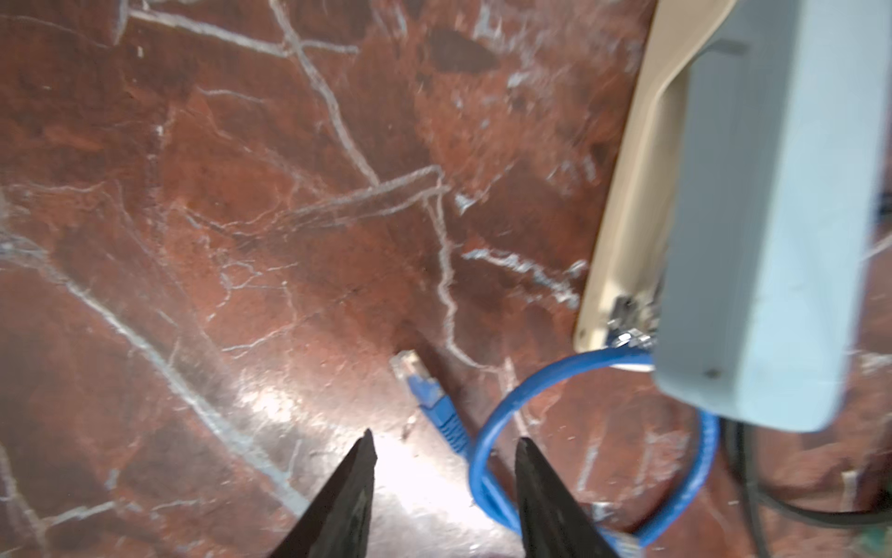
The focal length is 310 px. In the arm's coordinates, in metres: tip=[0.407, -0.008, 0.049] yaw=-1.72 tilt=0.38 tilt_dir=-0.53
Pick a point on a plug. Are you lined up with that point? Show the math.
Plug: at (418, 384)
Spot straight below the gripper: (430, 410)
Error right in the picture: about -0.004 m
Error up in the picture: about 0.009 m
Picture right, in the arm's axes = (cos(yaw), sin(yaw)) = (cos(-1.72), sin(-1.72)) = (-0.149, -0.989)
Picture up, in the arm's axes = (-sin(yaw), cos(yaw)) = (0.989, -0.149)
Move = error right * picture right + error up * picture up = -0.004 * (-0.149, -0.989) + 0.009 * (0.989, -0.149) = (0.009, 0.003) m
New position = tip + move = (0.407, -0.008) + (0.009, 0.003) = (0.416, -0.005) m
Distance to move = sqrt(0.009^2 + 0.003^2) = 0.009 m
Lined up (within 0.02 m)? 0.009 < 0.02, so yes
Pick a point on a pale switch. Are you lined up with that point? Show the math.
Pale switch: at (772, 217)
Spot straight below the gripper: (430, 410)
Error right in the picture: about 0.077 m
Error up in the picture: about 0.067 m
Picture right, in the arm's axes = (cos(yaw), sin(yaw)) = (cos(-1.72), sin(-1.72)) = (-0.149, -0.989)
Picture up, in the arm's axes = (-sin(yaw), cos(yaw)) = (0.989, -0.149)
Move = error right * picture right + error up * picture up = 0.077 * (-0.149, -0.989) + 0.067 * (0.989, -0.149) = (0.055, -0.086) m
New position = tip + move = (0.407, -0.008) + (0.055, -0.086) = (0.462, -0.094) m
Distance to move = sqrt(0.055^2 + (-0.086)^2) = 0.102 m
Lined up (within 0.02 m)? 0.102 >= 0.02, so no
